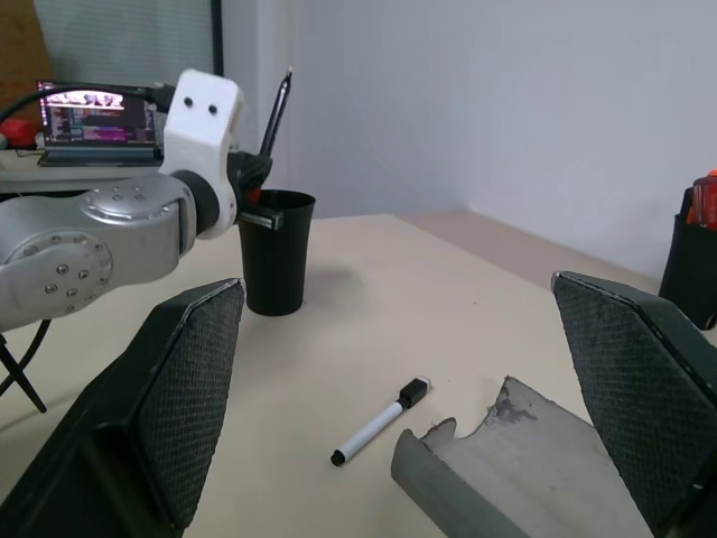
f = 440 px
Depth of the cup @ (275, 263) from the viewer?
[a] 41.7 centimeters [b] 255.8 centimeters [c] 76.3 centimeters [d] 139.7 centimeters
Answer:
[a]
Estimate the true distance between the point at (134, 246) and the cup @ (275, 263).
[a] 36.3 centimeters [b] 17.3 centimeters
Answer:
[b]
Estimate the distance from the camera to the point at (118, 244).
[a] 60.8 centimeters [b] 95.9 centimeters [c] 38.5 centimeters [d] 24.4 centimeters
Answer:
[d]
